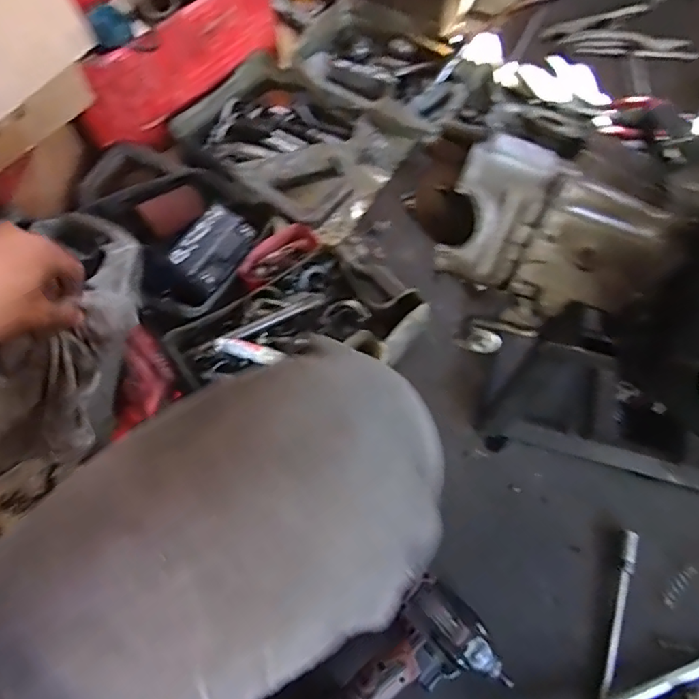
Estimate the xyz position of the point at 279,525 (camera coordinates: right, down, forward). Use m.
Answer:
(-0.031, 0.077, 0.235)

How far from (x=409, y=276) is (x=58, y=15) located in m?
0.54

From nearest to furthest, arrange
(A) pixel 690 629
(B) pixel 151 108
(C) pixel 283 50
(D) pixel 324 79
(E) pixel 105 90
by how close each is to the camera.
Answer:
(A) pixel 690 629, (E) pixel 105 90, (B) pixel 151 108, (D) pixel 324 79, (C) pixel 283 50

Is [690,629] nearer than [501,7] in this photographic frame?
Yes

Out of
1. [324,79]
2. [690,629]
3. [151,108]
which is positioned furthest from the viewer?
[324,79]

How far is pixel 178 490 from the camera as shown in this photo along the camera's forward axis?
24.8cm

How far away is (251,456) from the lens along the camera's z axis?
0.790 feet

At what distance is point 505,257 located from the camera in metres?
0.38

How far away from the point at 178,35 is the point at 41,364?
21.94 inches

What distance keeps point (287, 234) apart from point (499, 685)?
655 millimetres

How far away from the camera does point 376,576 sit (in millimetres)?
262

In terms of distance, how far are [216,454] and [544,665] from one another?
22.30 inches

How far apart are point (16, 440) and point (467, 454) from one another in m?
0.53

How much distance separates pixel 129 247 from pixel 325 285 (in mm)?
265

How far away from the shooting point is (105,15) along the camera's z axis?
700 millimetres

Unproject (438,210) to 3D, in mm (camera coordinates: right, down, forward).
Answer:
(67, -104, 400)

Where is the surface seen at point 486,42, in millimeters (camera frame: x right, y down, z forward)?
(257, -576, 1005)

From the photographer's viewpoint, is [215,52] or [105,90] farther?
[215,52]

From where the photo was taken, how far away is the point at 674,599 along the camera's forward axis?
0.66m

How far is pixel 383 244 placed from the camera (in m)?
0.88

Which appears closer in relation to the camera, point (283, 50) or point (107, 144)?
point (107, 144)

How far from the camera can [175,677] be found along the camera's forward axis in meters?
0.26

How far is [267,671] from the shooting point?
28.0 centimetres
